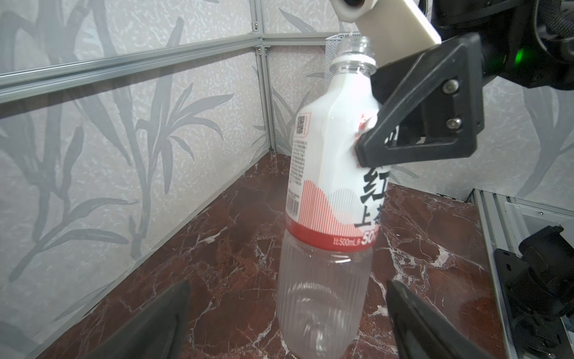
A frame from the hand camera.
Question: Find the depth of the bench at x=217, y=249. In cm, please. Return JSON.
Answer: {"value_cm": 50.9}

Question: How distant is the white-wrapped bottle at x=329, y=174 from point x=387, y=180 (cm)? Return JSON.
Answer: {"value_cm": 4.4}

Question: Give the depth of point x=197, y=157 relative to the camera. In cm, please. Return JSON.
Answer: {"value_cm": 61.2}

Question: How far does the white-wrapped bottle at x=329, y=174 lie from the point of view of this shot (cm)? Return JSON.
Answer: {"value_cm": 12.7}

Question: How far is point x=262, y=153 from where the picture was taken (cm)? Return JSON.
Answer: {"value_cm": 89.1}

